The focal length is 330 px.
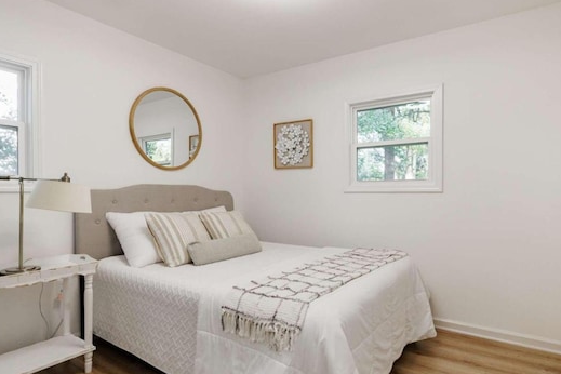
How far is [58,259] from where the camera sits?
2.25 meters

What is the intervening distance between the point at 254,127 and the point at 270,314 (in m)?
2.77

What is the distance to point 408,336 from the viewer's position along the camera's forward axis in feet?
7.20

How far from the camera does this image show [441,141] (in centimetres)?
271

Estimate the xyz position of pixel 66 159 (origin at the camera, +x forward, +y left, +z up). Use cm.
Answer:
(253, 156, 20)

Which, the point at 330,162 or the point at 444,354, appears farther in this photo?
the point at 330,162

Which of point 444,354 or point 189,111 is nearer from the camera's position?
point 444,354

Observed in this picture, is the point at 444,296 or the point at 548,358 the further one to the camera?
the point at 444,296

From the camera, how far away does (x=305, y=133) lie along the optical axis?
350cm

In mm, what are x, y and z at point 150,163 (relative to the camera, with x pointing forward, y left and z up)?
(3077, 1163, 210)

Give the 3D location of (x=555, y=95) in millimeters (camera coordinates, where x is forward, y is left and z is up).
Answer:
(2256, -1966, 653)

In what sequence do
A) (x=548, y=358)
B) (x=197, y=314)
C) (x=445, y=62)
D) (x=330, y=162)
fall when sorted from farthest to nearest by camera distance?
(x=330, y=162) > (x=445, y=62) > (x=548, y=358) > (x=197, y=314)

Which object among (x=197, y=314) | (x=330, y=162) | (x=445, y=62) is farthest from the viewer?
(x=330, y=162)

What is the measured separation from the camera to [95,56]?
2708mm

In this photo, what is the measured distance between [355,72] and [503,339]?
2586mm

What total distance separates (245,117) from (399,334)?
291 centimetres

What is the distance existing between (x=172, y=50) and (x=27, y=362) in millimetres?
2661

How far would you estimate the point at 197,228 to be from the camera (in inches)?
104

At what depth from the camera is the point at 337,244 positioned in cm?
326

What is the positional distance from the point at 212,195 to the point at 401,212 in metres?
1.93

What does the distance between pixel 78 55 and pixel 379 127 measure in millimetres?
2554

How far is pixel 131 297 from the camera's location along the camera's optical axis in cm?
218

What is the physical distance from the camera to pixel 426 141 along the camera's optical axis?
2.84 meters
